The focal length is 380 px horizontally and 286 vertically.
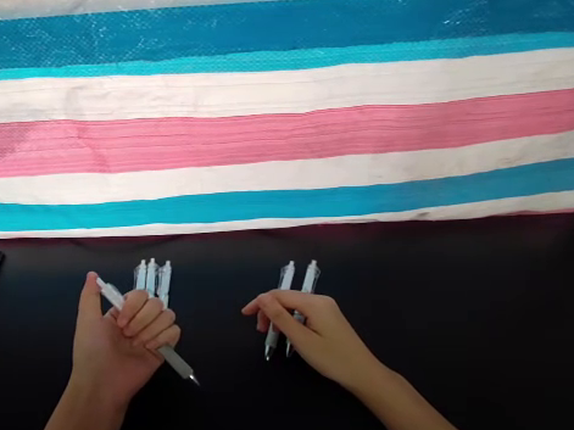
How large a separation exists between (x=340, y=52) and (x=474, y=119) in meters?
0.17

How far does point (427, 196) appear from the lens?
52.5 cm

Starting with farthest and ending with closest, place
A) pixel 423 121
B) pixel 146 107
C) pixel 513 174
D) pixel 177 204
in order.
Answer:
pixel 513 174
pixel 177 204
pixel 423 121
pixel 146 107

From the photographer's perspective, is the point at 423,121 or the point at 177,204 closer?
the point at 423,121

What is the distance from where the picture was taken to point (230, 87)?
30.4 centimetres

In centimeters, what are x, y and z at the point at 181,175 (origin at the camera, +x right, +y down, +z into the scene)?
(-10.6, -5.1, 38.3)

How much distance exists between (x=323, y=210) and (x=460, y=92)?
22.8cm

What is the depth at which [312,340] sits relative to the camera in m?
0.37

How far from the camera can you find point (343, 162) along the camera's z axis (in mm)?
420

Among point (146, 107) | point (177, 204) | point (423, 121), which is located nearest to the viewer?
point (146, 107)

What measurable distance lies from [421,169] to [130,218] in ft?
1.13

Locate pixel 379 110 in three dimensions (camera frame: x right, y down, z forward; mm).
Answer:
(86, -127, 364)

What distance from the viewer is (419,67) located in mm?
325

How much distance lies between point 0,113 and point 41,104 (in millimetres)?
45

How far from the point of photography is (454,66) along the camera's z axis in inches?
13.08

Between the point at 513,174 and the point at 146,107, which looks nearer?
the point at 146,107

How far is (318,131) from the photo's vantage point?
370mm

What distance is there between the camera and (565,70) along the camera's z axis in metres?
0.37

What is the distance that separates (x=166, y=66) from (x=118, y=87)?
52 mm

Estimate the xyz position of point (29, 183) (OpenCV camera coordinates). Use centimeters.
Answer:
(-26.3, -3.6, 35.5)

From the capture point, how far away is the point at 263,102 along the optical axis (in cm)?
32.3

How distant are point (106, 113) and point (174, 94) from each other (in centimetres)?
7.0
